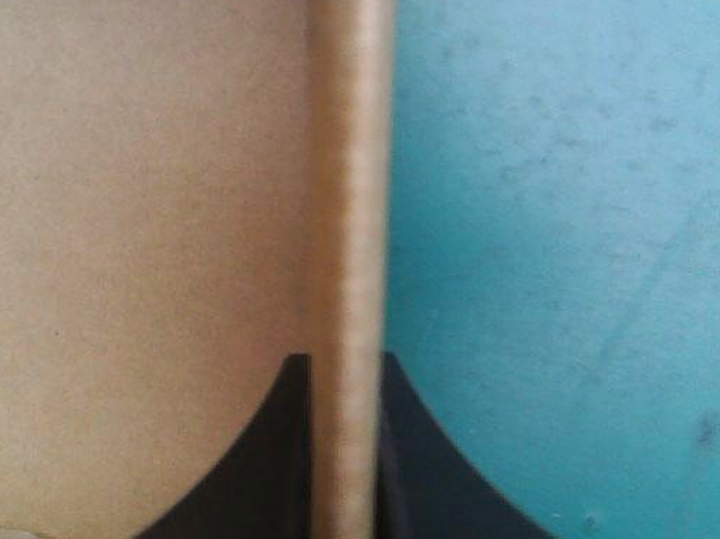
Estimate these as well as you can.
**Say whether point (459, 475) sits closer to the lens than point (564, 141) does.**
Yes

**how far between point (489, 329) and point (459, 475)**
9.2 cm

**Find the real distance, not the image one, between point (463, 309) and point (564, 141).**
4.6 cm

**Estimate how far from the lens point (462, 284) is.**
17.1 cm

